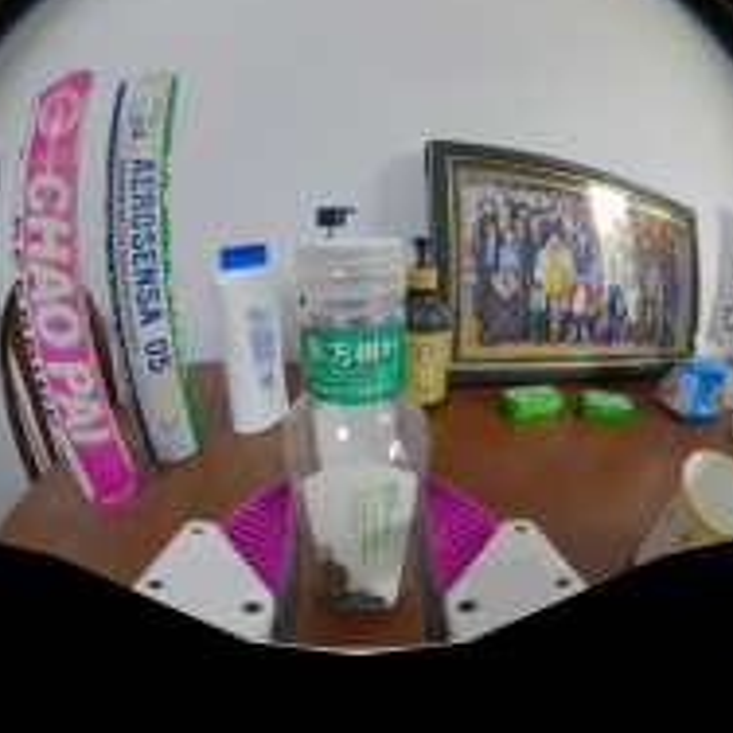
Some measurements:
Q1. what is distance of the spot at <426, 83> to the camera
(Unit: m)
A1. Approx. 0.386 m

Q2. Camera-wise, the spot at <177, 520> or the spot at <543, 306>, which is closer?
A2. The spot at <177, 520>

Q3. What distance is the brown table near <586, 477> from the camera at (m)?
A3. Approx. 0.270 m

